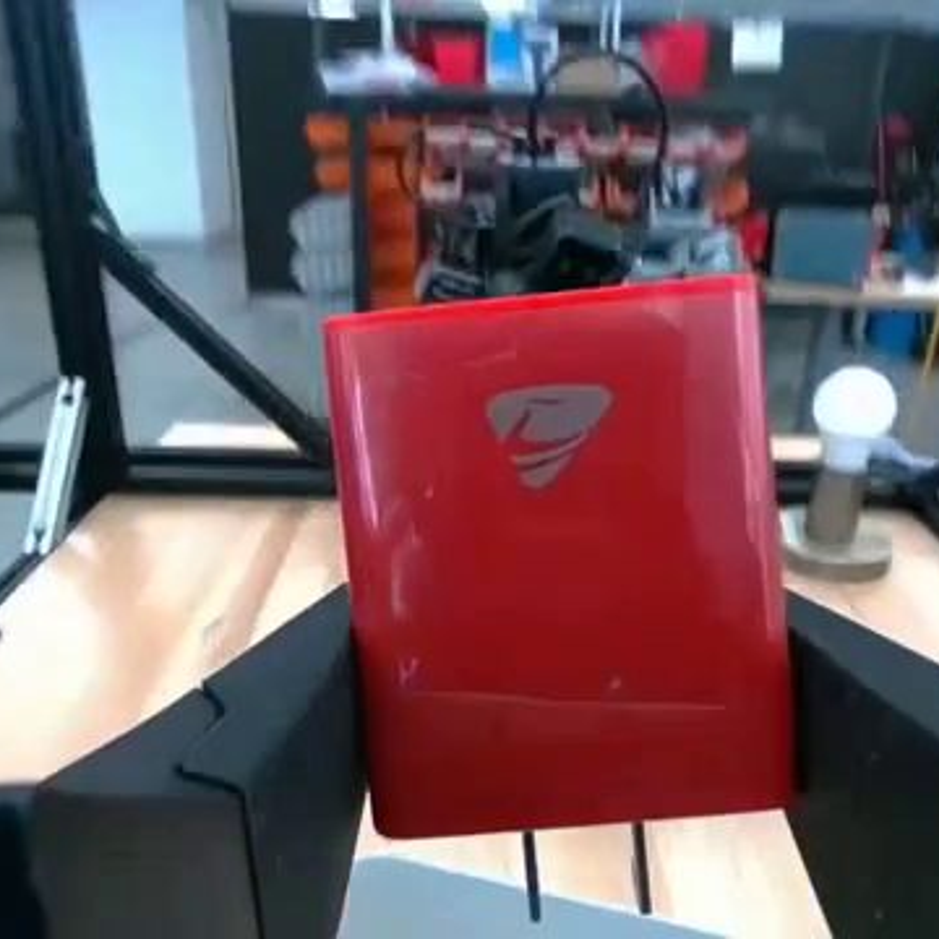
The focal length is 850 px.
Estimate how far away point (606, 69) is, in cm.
207.0
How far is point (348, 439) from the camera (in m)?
0.084
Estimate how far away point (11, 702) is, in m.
0.482
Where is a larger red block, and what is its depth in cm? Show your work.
Location: (546, 418)
Endpoints: (539, 297), (587, 822)
Apparent span = sqrt((587 - 539)**2 + (822 - 297)**2) = 527 px
Physical span ~ 5.2 cm
Depth = focal length * physical span / apparent span = 850 * 5.2 / 527 = 8.4 cm
